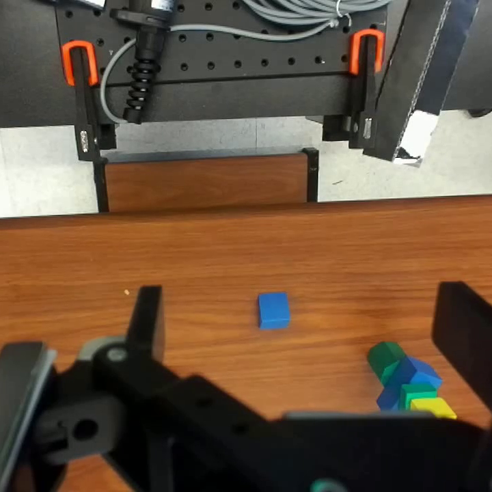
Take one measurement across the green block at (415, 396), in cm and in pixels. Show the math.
True span ≈ 3.3 cm
Edges: (400, 397), (437, 395)
Span in pixels = √((437 − 400)² + (397 − 395)²) = 37 px
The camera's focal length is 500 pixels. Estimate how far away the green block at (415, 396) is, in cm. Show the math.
Depth = focal length × true span / span in pixels = 500 × 3.3 / 37 = 44.6 cm
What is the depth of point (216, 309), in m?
0.52
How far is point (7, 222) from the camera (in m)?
0.49
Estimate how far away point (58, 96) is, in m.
0.48
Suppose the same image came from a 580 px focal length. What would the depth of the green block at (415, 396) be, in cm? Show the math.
Depth = focal length × true span / span in pixels = 580 × 3.3 / 37 = 51.7 cm
